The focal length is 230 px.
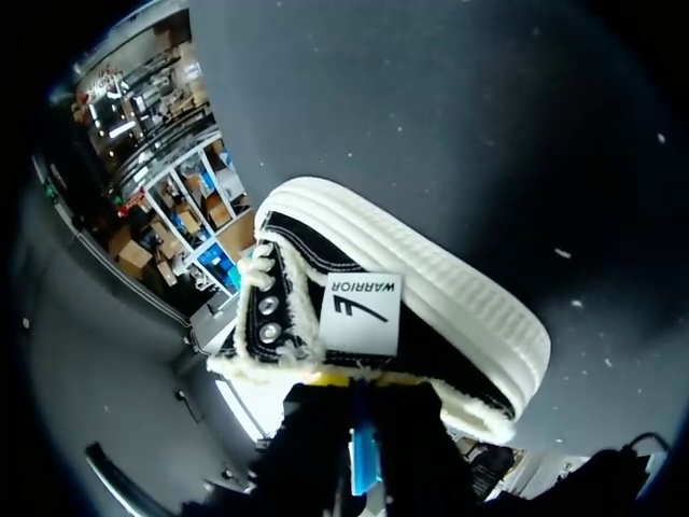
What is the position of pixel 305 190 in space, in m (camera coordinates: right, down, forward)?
(-0.036, -0.057, 0.141)

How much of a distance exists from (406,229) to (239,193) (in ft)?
8.745

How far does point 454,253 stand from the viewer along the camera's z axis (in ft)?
0.324

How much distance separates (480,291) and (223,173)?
268.5 cm

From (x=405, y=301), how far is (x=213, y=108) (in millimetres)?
416

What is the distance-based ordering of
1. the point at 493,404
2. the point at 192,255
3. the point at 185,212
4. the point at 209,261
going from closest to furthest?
the point at 493,404 < the point at 185,212 < the point at 192,255 < the point at 209,261

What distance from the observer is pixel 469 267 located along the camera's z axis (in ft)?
0.312

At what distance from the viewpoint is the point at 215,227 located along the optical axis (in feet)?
7.874

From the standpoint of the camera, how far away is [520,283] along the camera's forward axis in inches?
2.99

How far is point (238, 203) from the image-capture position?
7.989 ft

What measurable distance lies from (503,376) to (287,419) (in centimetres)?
8.0

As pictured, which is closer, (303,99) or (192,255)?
(303,99)

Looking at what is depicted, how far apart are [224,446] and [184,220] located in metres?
3.550

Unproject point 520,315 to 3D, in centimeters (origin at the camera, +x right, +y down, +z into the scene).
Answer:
(6.8, 1.7, 7.7)

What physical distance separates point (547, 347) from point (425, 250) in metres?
0.077

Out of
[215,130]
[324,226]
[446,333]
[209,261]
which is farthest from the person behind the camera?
[209,261]

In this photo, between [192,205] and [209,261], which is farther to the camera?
[209,261]

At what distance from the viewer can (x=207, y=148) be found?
1727 millimetres

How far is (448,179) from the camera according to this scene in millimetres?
75

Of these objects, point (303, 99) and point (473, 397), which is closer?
point (473, 397)

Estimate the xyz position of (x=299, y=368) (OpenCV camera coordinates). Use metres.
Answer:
(-0.026, 0.042, 0.092)

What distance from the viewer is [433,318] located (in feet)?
0.315

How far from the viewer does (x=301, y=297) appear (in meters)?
0.115
